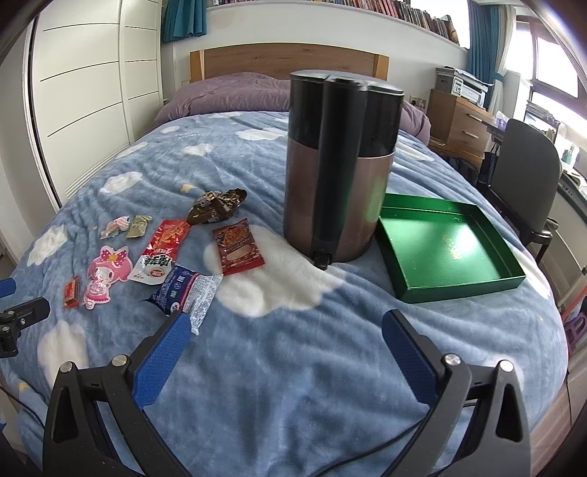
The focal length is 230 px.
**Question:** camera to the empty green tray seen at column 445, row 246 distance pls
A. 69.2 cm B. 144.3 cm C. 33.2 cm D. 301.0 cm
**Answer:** C

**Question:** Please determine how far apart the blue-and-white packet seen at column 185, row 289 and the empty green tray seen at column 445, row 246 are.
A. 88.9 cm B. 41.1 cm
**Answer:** B

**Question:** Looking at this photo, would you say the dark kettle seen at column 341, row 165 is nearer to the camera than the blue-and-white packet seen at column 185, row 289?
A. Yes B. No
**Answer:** A

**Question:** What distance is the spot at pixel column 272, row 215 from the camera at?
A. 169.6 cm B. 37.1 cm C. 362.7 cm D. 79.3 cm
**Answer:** B

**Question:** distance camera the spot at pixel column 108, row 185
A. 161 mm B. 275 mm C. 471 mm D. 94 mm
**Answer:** C

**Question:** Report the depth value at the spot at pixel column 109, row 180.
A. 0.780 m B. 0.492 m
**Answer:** B

